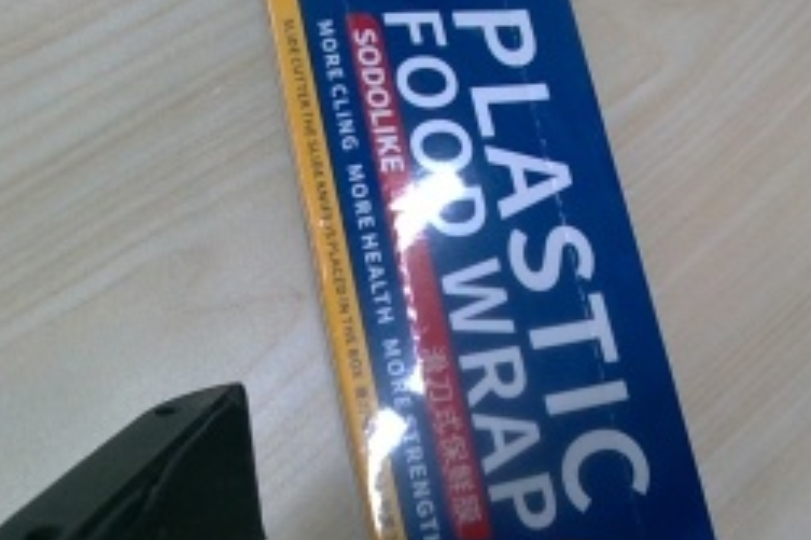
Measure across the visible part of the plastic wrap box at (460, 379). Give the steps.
Actual span ≈ 5.1 cm
Endpoints: (344, 402), (661, 340)
Span in pixels = √((661 − 344)² + (402 − 340)²) = 323 px
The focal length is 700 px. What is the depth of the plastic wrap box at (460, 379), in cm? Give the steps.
Depth = focal length × actual span / span in pixels = 700 × 5.1 / 323 = 11.1 cm
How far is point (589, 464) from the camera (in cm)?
10.7
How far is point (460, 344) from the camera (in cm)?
10.6
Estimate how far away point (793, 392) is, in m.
0.176
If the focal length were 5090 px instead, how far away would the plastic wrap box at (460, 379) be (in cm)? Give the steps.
Depth = focal length × actual span / span in pixels = 5090 × 5.1 / 323 = 80.4 cm
